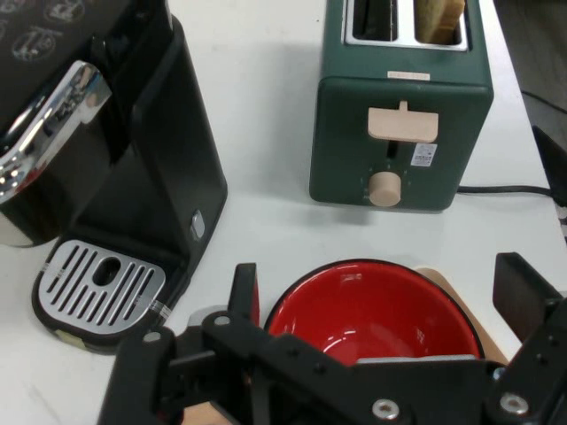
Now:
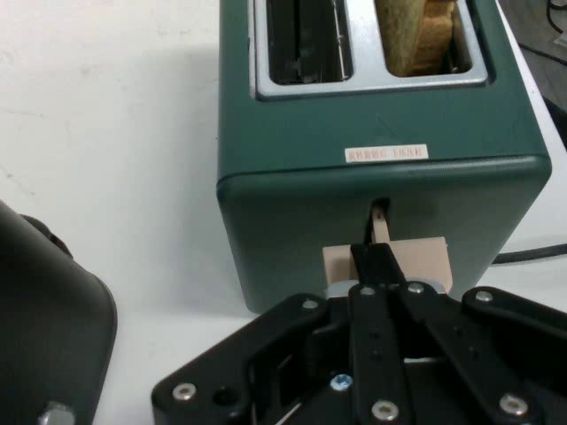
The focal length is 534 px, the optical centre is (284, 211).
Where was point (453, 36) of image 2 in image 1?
[454, 29]
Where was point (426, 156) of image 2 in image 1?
[429, 79]
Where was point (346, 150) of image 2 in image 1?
[388, 71]
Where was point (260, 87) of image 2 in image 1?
[346, 39]
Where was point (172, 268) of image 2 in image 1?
[262, 170]
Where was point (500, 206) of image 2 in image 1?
[467, 116]
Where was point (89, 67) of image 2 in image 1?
[218, 46]
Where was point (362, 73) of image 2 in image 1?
[402, 38]
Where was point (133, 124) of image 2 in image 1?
[244, 84]
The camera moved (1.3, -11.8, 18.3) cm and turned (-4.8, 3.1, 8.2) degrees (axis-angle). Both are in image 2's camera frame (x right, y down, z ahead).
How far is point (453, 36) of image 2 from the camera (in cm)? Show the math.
Same point in image 1: (454, 29)
Lens distortion: small
Corrected for the turn = (454, 29) rotated by (4.8, -3.1, -8.2) degrees = (397, -40)
Parallax in y = -40 - 36 = -76 px
Pixels from centre = -40 - 211 = -251 px
Depth = (focal length × move down - pixels from centre × move ahead) / parallax = (534 × (-11.8) - (-251) × 18.3) / (-76) = (-6301.2 - (-4593.3)) / (-76) = -1707.9 / (-76) = 22.5 cm
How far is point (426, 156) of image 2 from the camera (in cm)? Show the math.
Same point in image 1: (429, 79)
Lens distortion: small
Corrected for the turn = (429, 79) rotated by (4.8, -3.1, -8.2) degrees = (378, 15)
Parallax in y = 15 - 156 = -141 px
Pixels from centre = 15 - 211 = -196 px
Depth = (focal length × move down - pixels from centre × move ahead) / parallax = (534 × (-11.8) - (-196) × 18.3) / (-141) = (-6301.2 - (-3586.8)) / (-141) = -2714.4 / (-141) = 19.3 cm
